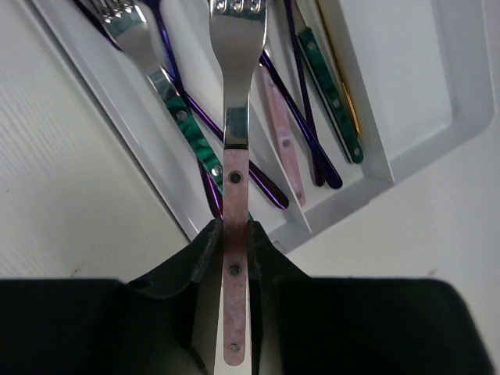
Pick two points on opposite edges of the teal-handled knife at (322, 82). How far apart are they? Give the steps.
Real span ≈ 1.4 cm
Edge pixels: (315, 86), (333, 79)
Apparent span = √((333 − 315)² + (86 − 79)²) = 19 px
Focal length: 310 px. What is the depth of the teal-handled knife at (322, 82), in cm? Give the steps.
Depth = focal length × real span / apparent span = 310 × 1.4 / 19 = 22.8 cm
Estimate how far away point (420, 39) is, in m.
0.245
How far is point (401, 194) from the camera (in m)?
0.293
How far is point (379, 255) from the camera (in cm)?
31.0
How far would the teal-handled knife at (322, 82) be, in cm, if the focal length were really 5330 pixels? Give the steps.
Depth = focal length × real span / apparent span = 5330 × 1.4 / 19 = 392.7 cm
